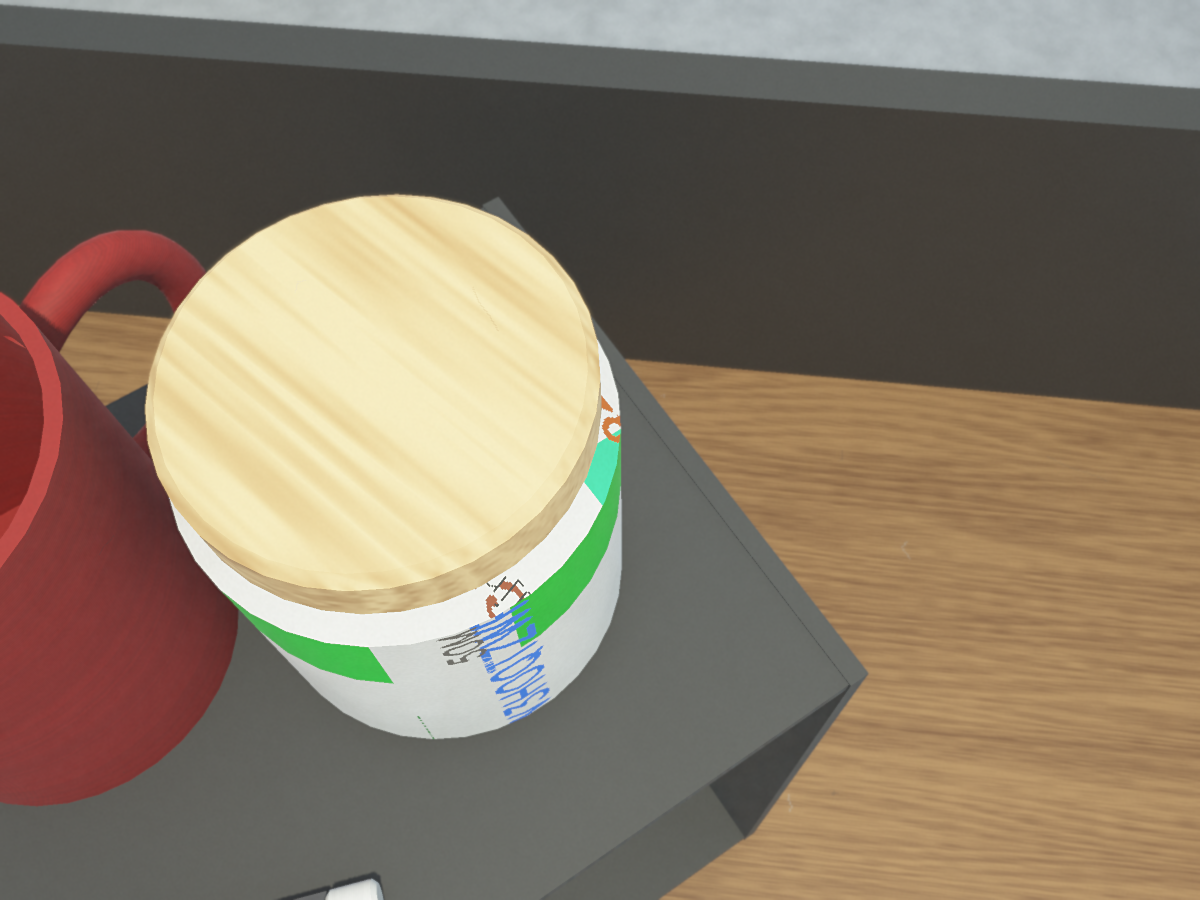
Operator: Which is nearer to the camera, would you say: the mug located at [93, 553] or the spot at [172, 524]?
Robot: the mug located at [93, 553]
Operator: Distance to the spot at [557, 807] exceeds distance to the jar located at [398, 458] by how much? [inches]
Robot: about 2.7 inches
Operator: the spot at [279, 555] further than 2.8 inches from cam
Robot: yes
